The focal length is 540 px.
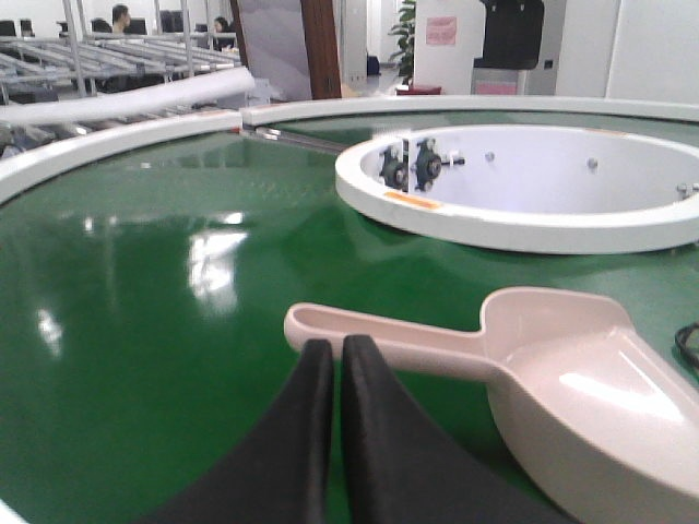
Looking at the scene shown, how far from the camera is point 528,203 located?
44.20 inches

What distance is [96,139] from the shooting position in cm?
105.5

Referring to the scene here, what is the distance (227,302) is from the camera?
1.670 feet

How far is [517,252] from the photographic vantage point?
60.7 cm

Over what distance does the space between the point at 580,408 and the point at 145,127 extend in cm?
104.5

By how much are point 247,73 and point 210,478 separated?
72.66 inches

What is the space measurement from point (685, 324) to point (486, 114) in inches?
46.88

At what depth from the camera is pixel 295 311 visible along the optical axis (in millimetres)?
300

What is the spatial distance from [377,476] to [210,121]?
131.2 centimetres

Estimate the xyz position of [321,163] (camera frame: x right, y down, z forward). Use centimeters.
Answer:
(-2.4, -14.3, 102.2)

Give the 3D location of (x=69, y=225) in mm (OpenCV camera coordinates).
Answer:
(-346, -17, 711)

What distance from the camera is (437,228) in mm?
635

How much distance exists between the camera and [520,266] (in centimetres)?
57.2

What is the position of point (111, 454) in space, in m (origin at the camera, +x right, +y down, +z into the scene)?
(-0.136, 0.132, 0.333)

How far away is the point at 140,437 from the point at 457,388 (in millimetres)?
216

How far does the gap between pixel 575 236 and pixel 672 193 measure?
43.1cm

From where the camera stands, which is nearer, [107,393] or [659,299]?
[107,393]

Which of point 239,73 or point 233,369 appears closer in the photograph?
point 233,369

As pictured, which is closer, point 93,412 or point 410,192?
point 93,412

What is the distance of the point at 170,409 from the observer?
1.217ft

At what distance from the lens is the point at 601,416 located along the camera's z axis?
0.356 metres

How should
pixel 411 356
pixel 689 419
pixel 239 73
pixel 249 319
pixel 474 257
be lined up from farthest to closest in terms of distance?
1. pixel 239 73
2. pixel 474 257
3. pixel 249 319
4. pixel 689 419
5. pixel 411 356

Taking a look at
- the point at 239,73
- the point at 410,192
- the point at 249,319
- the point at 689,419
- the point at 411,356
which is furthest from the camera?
the point at 239,73
